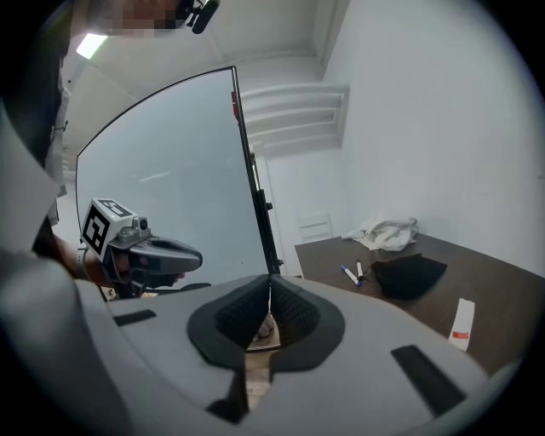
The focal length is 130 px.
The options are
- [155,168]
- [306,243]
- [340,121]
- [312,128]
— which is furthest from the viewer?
[312,128]

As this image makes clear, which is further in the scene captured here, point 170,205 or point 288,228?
point 288,228

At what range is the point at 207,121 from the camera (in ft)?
1.247

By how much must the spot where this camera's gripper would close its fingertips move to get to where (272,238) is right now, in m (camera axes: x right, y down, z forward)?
(0.007, 0.026, 0.313)

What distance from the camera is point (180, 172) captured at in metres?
0.390

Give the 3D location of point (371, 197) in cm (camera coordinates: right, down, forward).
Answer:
(92.4, -15.9, 100.8)

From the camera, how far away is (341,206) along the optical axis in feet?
4.660

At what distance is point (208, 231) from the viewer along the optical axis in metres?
0.414

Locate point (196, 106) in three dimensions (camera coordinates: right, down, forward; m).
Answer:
(-0.296, -0.420, 0.369)

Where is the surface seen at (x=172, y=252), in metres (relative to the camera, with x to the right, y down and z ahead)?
(-0.146, 0.056, 0.157)

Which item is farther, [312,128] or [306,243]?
[312,128]

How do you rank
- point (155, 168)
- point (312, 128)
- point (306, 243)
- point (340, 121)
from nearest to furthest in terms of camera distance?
1. point (155, 168)
2. point (306, 243)
3. point (340, 121)
4. point (312, 128)

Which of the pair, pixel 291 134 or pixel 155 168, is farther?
pixel 291 134

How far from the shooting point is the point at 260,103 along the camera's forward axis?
40.35 inches

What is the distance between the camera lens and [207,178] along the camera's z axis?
401mm

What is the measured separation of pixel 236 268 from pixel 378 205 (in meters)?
1.206

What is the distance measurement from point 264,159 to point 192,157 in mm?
1122

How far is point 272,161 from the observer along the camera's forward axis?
1.414 m

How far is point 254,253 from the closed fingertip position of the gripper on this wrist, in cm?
33.8

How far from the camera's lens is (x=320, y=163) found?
55.68 inches

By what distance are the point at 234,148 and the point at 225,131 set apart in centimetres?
7.7

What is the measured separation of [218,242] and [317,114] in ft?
5.509

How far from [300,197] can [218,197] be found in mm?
1135

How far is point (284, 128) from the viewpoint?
53.70 inches

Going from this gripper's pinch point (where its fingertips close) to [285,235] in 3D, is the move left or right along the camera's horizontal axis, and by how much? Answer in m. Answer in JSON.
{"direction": "right", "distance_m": 0.163}

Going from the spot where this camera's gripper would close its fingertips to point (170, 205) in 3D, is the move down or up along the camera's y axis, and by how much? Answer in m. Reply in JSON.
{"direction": "up", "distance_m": 0.084}

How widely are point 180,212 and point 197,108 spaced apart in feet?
1.335
